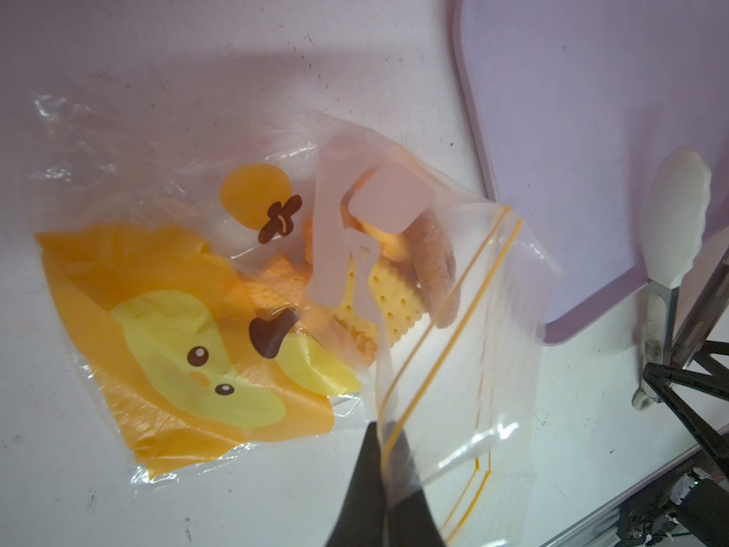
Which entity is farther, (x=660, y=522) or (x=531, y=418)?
(x=660, y=522)

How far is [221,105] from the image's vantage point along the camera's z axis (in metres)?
0.128

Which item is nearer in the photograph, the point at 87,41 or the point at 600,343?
the point at 87,41

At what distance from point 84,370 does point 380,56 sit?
0.612 feet

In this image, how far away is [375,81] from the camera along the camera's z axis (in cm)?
14.2

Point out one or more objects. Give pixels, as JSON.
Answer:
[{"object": "transparent printed zip bag", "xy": [188, 341]}]

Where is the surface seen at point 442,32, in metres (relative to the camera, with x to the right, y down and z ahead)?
(0.038, -0.109, 0.144)

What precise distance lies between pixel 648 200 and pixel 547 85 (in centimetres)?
10.9

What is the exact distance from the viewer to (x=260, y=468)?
18.6 cm

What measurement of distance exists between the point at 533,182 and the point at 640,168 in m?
0.095

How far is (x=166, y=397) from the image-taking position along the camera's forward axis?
0.142 metres

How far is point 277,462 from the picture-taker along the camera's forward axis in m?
0.189

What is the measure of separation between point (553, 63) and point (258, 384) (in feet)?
0.724

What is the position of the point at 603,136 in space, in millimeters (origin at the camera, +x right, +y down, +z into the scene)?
(155, -83, 188)

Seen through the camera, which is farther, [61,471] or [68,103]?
[61,471]

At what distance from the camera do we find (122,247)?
12.6 centimetres

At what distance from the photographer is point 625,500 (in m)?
0.346

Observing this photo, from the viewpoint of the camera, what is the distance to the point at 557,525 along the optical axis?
315 mm
